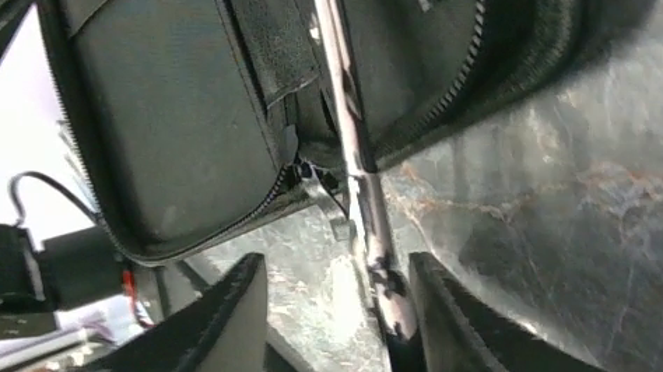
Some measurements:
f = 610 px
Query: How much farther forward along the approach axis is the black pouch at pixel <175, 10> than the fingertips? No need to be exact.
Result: 98 mm
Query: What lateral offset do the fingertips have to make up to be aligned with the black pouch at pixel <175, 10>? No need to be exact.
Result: Left 57 mm
